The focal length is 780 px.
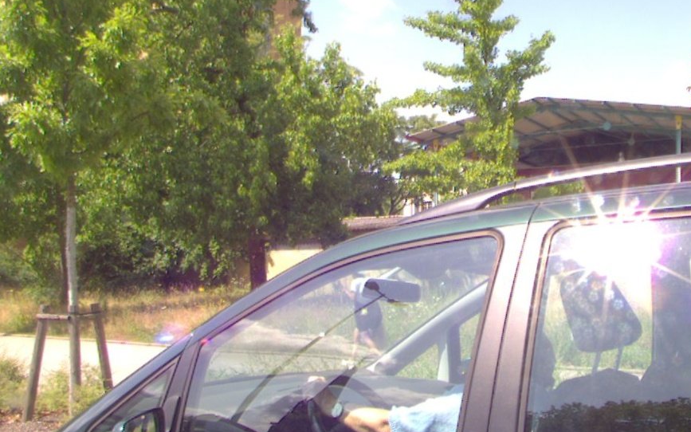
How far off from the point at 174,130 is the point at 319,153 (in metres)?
10.3

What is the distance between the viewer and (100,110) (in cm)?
758

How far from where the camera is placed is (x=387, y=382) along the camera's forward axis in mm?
3324

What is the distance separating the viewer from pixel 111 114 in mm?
7755

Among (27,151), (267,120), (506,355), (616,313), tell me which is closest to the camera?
(616,313)

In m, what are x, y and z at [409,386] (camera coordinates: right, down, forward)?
(0.28, 0.72, 3.38)

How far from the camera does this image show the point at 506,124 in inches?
646

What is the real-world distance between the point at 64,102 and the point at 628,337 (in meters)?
7.74

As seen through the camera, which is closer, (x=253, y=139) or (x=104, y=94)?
(x=104, y=94)

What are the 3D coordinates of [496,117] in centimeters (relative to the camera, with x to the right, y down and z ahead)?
(329, -203, 1685)

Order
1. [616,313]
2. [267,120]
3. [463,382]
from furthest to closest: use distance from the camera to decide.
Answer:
[267,120] → [463,382] → [616,313]

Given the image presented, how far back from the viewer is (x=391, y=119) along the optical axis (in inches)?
702

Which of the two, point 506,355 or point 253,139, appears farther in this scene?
point 253,139

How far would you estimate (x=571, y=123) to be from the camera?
4825 cm

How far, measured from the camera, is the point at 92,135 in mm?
8122

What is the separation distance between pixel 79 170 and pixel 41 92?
915 mm

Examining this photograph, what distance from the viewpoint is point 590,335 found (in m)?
1.65

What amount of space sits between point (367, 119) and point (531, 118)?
12.2 feet

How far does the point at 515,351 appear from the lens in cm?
218

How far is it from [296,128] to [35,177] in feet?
39.5

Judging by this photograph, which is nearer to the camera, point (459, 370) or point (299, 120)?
point (459, 370)

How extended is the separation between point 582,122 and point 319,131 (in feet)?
112

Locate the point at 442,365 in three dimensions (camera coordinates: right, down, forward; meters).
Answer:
(0.43, 0.63, 3.36)
